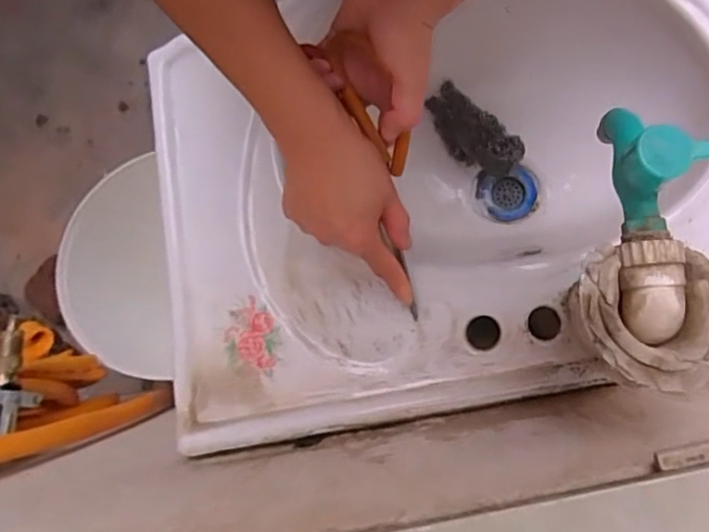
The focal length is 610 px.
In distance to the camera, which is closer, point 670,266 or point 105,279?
point 670,266

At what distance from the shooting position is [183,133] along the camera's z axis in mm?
543

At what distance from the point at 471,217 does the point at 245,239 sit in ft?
0.750

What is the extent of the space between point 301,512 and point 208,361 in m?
0.206

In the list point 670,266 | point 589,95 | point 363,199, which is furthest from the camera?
point 589,95

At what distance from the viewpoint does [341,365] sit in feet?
1.707

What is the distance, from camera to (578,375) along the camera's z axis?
475mm

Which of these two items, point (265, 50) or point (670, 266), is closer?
point (670, 266)

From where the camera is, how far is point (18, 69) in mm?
1508

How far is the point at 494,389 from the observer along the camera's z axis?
0.491 metres

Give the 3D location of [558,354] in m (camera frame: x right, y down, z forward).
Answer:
(0.164, 0.071, 0.486)

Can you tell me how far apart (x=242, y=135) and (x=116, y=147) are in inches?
39.00

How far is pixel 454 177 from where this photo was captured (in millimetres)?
638

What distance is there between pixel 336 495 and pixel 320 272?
0.203 m

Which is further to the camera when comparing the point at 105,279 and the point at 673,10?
the point at 105,279

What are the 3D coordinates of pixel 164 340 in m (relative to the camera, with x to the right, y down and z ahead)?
(-0.243, 0.092, 0.924)

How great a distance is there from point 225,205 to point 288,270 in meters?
0.078

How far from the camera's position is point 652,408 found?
14.93 inches

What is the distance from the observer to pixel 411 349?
0.512m

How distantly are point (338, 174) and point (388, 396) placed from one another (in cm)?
18.7

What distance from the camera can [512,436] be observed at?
0.413 m

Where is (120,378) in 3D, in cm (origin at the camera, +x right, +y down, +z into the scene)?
(-28.3, 13.3, 89.5)

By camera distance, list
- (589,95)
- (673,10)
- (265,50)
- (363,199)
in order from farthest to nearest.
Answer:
(589,95)
(673,10)
(363,199)
(265,50)
